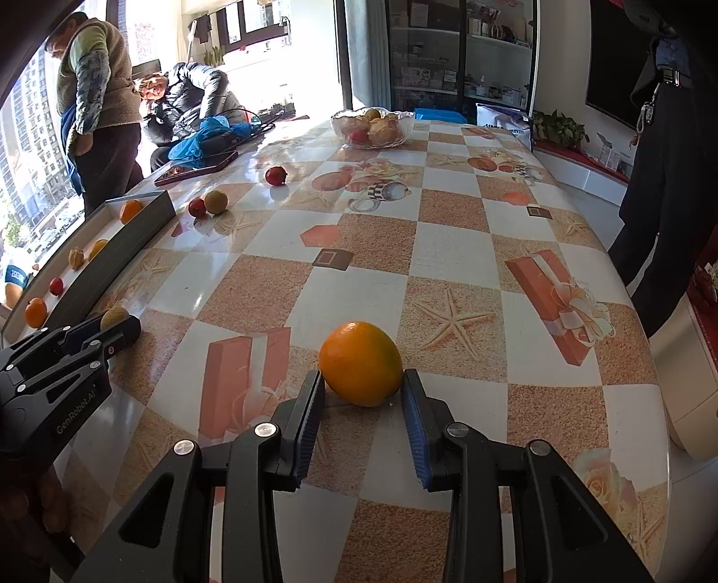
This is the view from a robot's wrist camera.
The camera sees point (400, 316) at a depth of 15.4 cm.
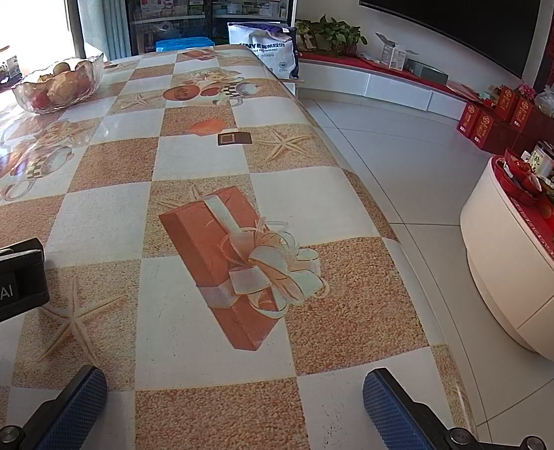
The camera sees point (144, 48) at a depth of 146.0 cm.
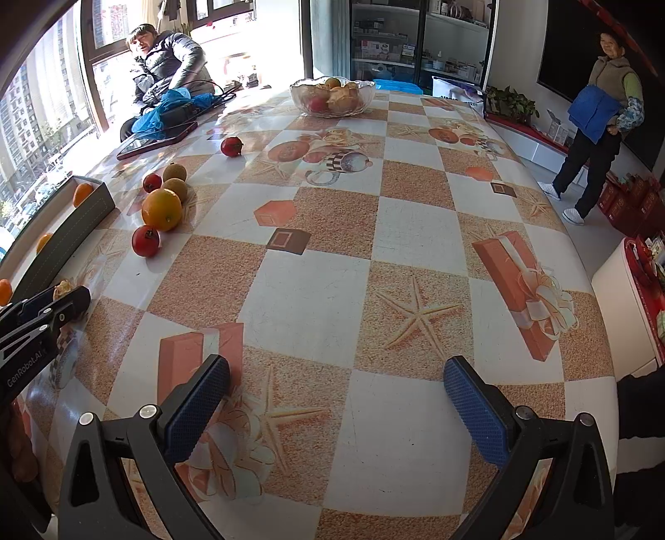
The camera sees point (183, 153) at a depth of 25.7 cm.
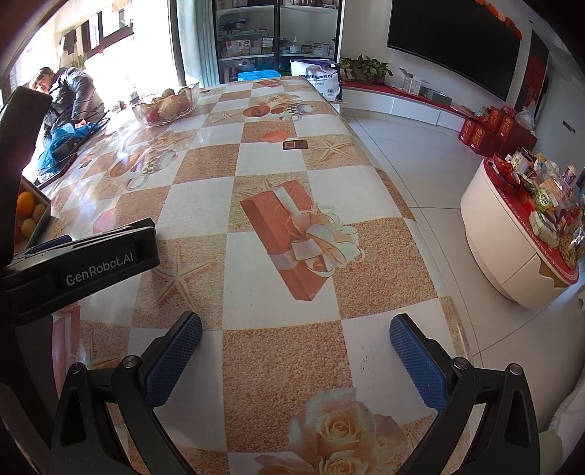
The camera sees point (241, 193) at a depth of 17.1 cm.
